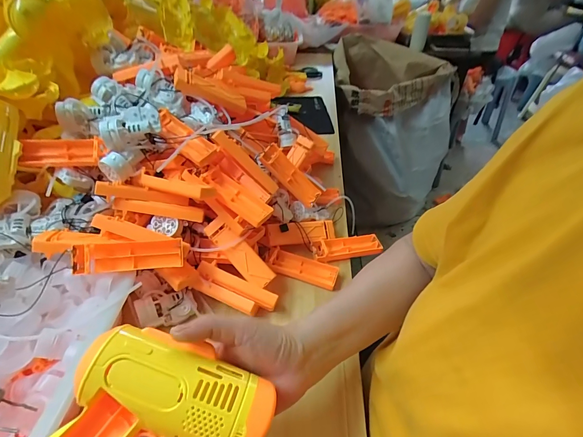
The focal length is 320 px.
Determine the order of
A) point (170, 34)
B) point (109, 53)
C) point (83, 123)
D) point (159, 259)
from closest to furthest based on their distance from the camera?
point (159, 259)
point (83, 123)
point (109, 53)
point (170, 34)

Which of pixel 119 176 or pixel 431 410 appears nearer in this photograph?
pixel 431 410

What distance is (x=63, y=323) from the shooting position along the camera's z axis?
12.80 inches

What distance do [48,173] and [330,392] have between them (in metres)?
0.439

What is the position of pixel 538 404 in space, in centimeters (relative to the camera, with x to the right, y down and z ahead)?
(13.1, 9.9, 17.1)

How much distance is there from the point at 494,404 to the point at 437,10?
1.632 meters

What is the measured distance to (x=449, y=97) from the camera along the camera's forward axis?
1301mm

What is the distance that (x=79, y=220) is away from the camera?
1.289 ft

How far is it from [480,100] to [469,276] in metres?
1.577

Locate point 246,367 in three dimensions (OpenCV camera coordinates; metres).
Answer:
(-0.036, 0.120, 0.258)

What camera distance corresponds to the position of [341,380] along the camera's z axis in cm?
35.5

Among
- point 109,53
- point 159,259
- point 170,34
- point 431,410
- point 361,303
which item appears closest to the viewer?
point 431,410

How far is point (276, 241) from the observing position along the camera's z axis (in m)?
0.474

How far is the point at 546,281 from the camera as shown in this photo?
185 mm

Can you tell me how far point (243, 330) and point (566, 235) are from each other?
22.0 centimetres

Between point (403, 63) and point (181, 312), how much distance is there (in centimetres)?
128.5

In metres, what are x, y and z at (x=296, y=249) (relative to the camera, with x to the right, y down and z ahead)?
(0.008, 0.047, 0.492)

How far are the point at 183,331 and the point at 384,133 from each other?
1.142 metres

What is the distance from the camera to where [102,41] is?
0.507m

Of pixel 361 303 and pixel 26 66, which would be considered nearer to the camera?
pixel 361 303

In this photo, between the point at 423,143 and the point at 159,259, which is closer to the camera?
the point at 159,259

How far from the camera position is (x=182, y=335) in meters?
0.233

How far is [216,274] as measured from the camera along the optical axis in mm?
409
